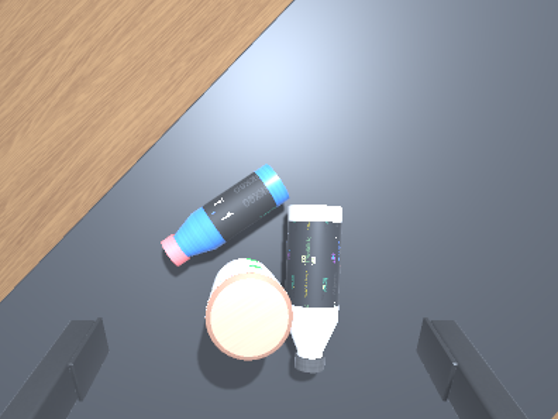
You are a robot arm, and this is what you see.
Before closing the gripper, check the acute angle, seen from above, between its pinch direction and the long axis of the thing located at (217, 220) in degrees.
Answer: 34 degrees
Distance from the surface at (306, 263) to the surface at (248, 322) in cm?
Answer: 9.8 centimetres
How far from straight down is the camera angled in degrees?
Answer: 8 degrees
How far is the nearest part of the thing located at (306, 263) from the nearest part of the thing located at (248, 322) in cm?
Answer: 0.8 centimetres
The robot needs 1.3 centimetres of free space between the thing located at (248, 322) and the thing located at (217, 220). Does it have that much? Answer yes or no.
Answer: yes
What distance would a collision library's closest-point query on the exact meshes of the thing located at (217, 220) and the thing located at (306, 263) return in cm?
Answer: 0.5 centimetres
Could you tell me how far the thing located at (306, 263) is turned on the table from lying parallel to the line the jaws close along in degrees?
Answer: 88 degrees
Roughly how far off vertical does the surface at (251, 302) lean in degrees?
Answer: 90 degrees
